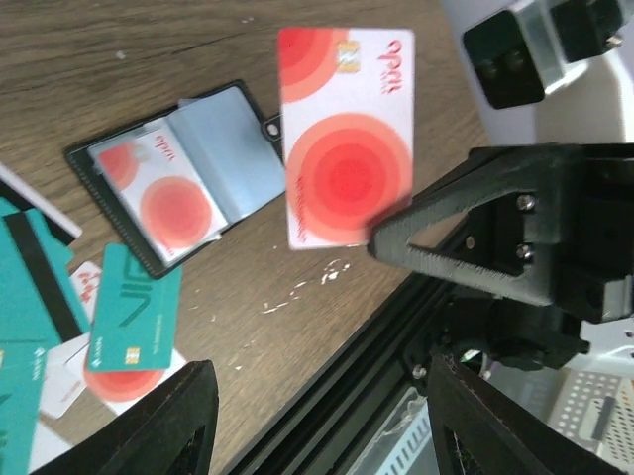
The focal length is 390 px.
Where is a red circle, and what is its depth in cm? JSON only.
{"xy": [174, 205], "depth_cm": 28.6}
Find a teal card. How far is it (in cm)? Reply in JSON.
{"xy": [133, 333], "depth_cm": 26.9}
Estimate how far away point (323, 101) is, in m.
0.152
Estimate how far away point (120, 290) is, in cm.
26.7
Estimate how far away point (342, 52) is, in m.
0.149
